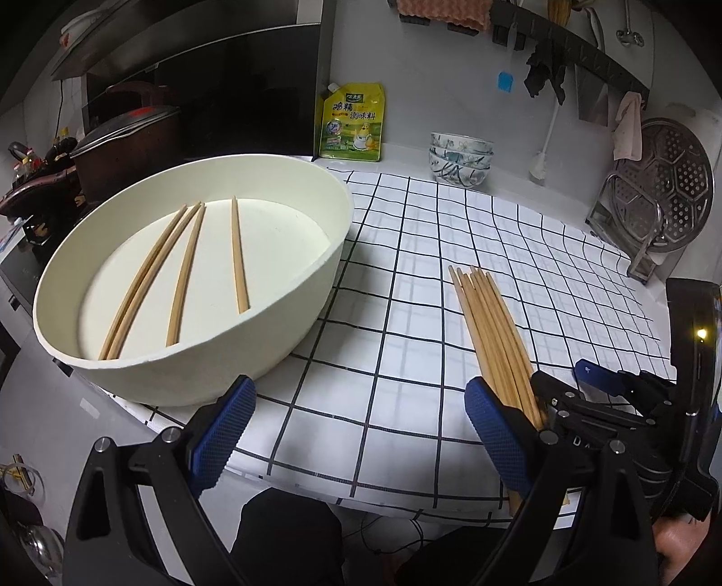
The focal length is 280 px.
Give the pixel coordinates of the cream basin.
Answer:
(316, 288)

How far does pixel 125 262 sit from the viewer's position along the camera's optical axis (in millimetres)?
210

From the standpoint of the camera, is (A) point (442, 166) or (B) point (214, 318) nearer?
(B) point (214, 318)

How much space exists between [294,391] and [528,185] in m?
0.627

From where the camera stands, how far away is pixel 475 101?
41.6 cm

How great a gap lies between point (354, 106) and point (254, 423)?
0.576m

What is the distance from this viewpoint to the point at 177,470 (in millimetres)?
50

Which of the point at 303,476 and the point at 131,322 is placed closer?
the point at 303,476

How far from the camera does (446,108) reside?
443 mm

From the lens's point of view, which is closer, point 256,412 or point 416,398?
point 256,412

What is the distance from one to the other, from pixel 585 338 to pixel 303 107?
1.909 ft

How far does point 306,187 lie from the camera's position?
0.871ft

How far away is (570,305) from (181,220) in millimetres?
477

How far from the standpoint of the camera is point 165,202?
264mm

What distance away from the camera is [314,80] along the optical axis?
1.258 feet

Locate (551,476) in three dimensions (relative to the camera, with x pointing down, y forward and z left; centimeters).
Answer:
(4.6, 4.9, -5.0)

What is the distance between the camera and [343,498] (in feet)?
0.399

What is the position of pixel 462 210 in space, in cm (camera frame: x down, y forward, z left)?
(-14.1, 38.6, -15.5)
